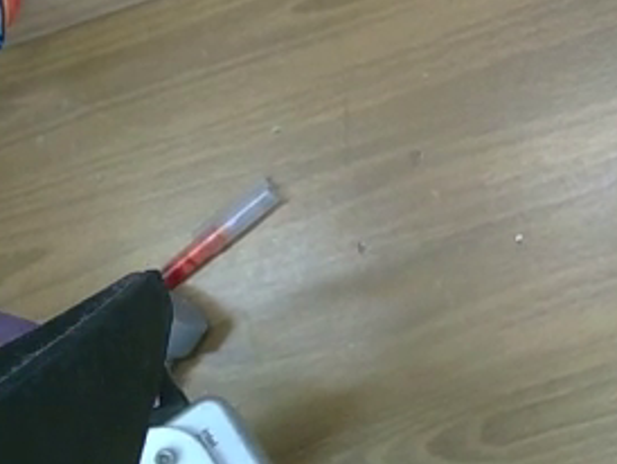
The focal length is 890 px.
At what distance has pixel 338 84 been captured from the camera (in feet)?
1.345

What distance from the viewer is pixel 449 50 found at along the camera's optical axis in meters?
0.396

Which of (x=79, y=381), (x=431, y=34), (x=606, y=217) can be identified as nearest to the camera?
(x=79, y=381)

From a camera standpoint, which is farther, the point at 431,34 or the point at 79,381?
the point at 431,34

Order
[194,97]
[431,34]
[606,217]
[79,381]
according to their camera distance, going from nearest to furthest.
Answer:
[79,381], [606,217], [431,34], [194,97]

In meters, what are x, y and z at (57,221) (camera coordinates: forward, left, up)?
(0.448, 0.119, 0.006)

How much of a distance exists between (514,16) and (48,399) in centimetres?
32.4

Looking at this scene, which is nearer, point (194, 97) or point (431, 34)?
point (431, 34)

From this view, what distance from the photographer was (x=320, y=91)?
41.2 cm

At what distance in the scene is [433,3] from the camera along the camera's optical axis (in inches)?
15.69

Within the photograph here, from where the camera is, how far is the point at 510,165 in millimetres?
386

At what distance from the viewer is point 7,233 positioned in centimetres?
45.5

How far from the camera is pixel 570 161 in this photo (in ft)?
1.240

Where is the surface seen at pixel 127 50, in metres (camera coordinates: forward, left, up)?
(0.441, 0.087, 0.088)

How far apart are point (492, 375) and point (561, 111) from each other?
0.120 meters

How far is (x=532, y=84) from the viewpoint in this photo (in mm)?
384

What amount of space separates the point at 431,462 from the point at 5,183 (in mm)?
246

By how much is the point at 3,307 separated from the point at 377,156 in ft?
0.645

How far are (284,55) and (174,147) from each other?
6.9cm

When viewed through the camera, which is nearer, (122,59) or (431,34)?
(431,34)

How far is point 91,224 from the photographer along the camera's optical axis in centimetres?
44.2

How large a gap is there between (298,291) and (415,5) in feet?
0.466

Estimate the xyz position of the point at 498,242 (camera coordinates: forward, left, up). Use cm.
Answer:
(38.6, -8.4, -0.4)
